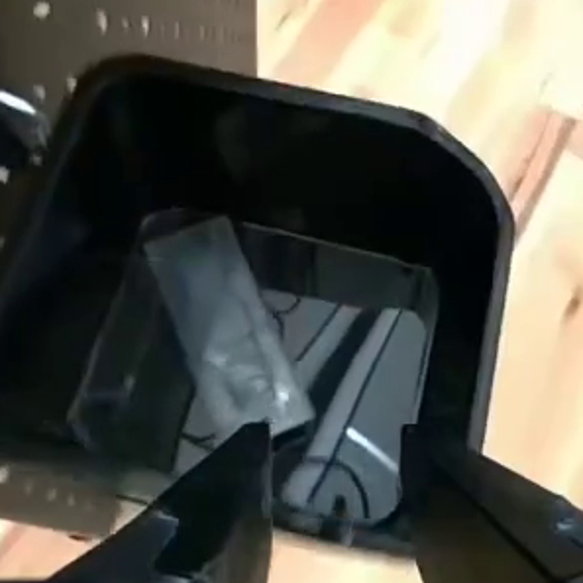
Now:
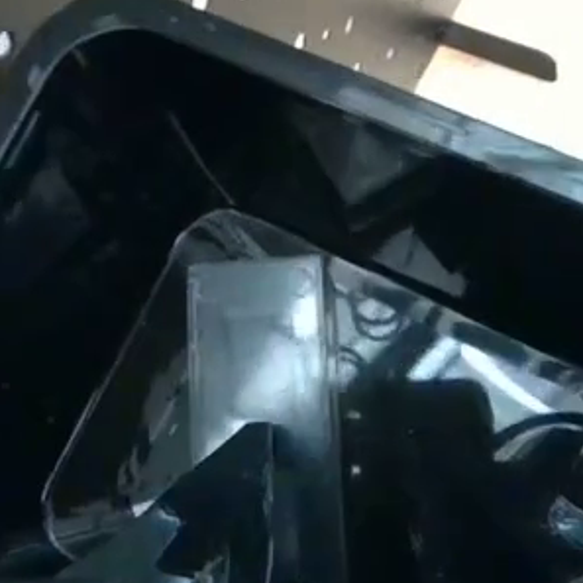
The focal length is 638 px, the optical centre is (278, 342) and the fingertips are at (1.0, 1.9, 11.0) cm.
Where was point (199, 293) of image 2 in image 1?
[156, 257]
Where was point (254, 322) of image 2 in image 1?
[197, 266]
